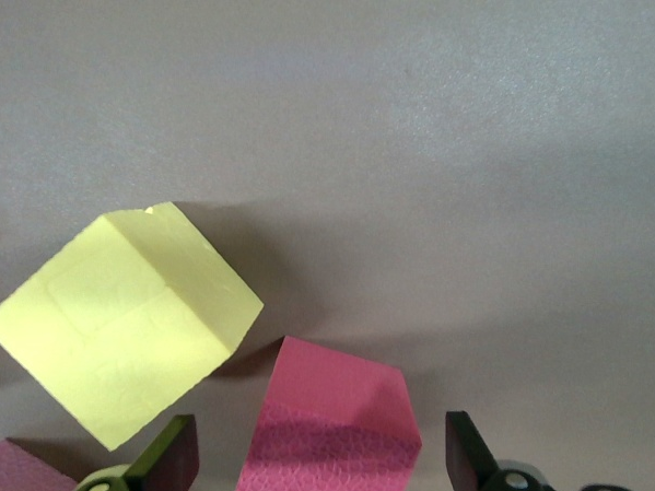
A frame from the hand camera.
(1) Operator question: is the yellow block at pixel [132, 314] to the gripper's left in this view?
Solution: Yes.
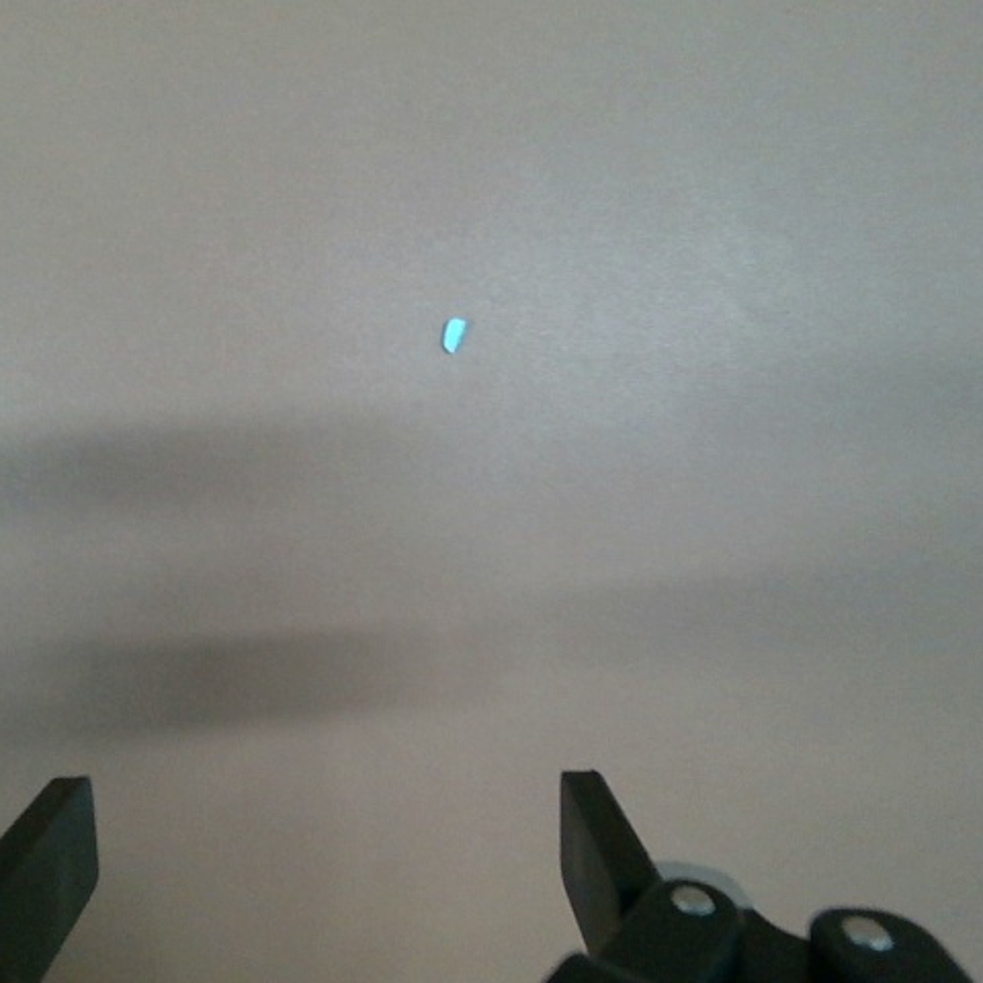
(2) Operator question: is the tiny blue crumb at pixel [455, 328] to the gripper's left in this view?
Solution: No.
